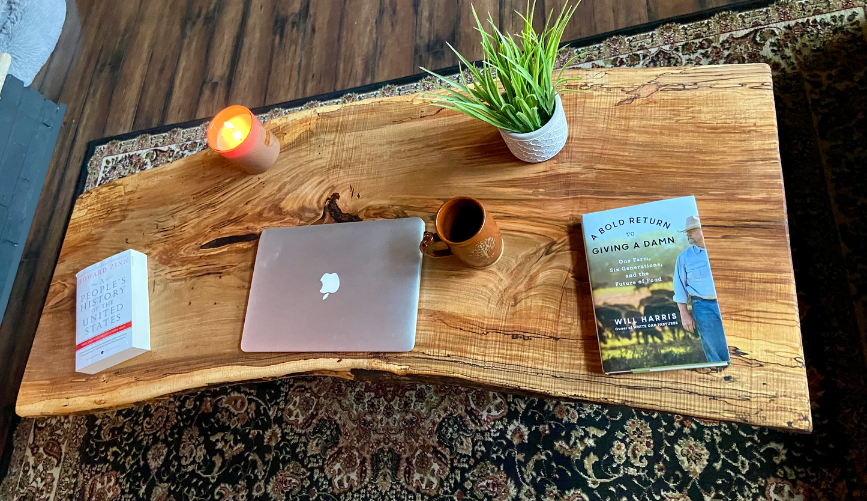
| range to the lit candle at (243, 139) | 1132mm |
| the laptop lid at (336, 288) depth (from camera) | 1026mm |
| the laptop lid at (336, 288) distance from the ceramic mug at (465, 233) | 241mm |
| the ceramic mug at (465, 233) camera range | 949mm |
| farther from viewpoint the hardcover book at (653, 288) vs the white book cover at (112, 312) | the white book cover |
| lens-to-spot at (665, 262) distance | 894mm |
| camera-to-spot at (173, 234) distance | 1220mm |
| the spot at (101, 207) camera depth | 1307mm |
